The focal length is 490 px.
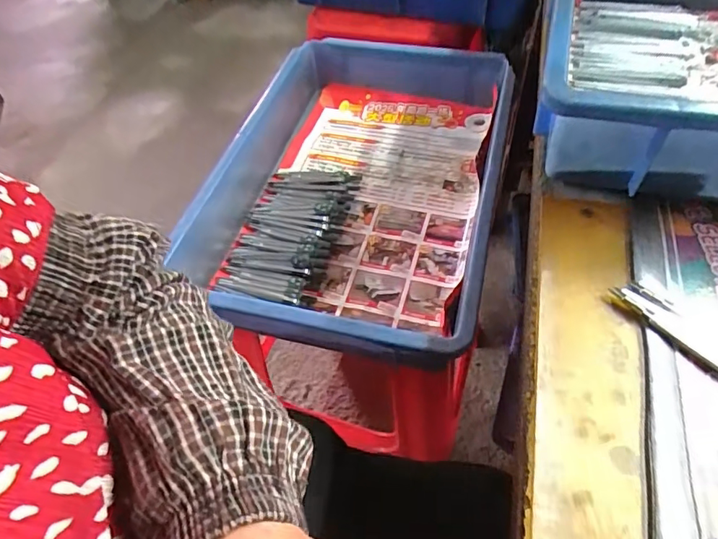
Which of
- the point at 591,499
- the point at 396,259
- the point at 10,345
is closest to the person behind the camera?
the point at 10,345

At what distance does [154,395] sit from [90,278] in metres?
0.083

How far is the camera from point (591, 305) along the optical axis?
0.292 metres

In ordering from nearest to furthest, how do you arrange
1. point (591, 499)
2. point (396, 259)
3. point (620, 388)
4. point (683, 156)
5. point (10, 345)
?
point (10, 345), point (591, 499), point (620, 388), point (683, 156), point (396, 259)

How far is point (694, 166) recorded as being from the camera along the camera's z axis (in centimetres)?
30.0

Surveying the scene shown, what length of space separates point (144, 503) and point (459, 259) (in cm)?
38.0

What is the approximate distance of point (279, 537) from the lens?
187mm

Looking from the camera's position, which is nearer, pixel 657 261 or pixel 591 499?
pixel 591 499

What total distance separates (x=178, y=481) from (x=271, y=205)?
40.8 cm

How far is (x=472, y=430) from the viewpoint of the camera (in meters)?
0.891

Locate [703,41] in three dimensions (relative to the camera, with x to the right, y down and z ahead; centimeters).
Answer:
(30.1, -19.9, 42.8)

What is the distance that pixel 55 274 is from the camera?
0.259 meters

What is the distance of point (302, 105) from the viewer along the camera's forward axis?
2.184ft

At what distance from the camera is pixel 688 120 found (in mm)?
267

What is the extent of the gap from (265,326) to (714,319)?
13.04 inches

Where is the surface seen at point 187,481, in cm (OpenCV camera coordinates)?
(-7.1, 8.7, 20.2)

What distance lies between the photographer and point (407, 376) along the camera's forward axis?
0.720 m

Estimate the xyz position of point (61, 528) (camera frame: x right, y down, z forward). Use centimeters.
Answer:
(-12.2, 10.6, 20.0)

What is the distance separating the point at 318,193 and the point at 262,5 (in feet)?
6.288

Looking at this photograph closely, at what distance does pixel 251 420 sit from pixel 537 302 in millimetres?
181

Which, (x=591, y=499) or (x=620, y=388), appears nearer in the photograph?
(x=591, y=499)

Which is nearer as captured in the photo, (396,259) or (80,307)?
(80,307)

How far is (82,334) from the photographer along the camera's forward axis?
26.7cm
